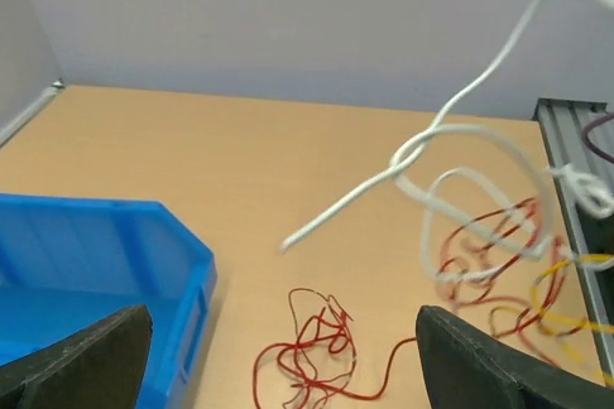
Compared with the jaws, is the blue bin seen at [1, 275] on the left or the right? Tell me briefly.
Left for the blue bin seen at [1, 275].
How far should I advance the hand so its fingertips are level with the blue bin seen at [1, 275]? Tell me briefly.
I'd say 0.202 m.
